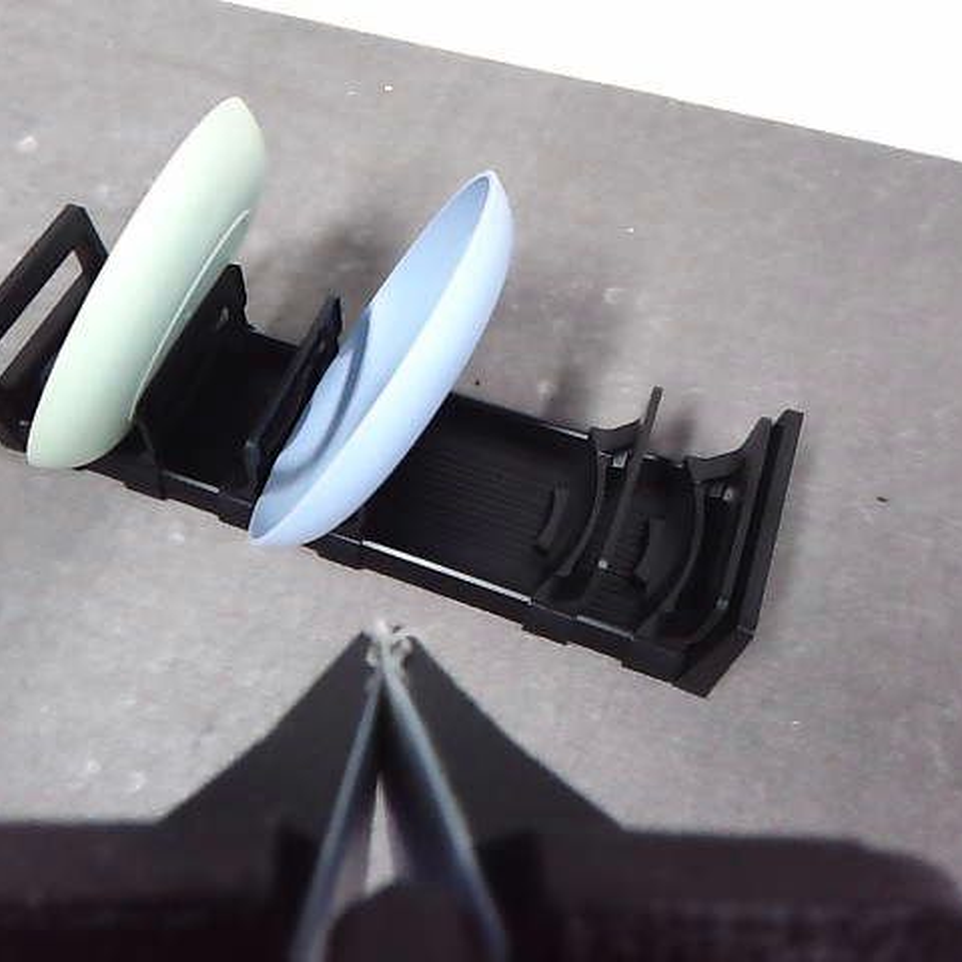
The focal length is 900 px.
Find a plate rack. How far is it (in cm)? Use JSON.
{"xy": [680, 542], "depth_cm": 44.9}
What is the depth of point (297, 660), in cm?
44.4
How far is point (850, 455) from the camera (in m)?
0.492
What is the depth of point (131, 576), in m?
0.469
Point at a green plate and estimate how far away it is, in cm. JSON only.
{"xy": [147, 279], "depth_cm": 35.2}
